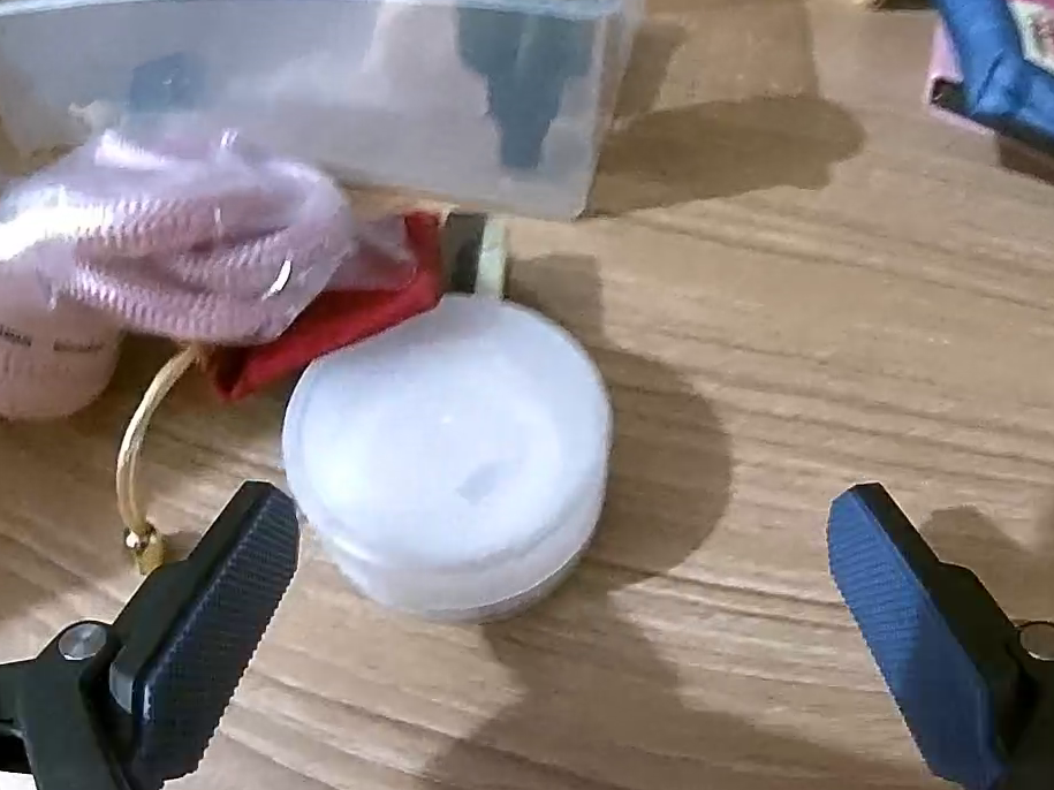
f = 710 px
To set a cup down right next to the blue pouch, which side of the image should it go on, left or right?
Right
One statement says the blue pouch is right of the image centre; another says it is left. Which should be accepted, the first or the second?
The first
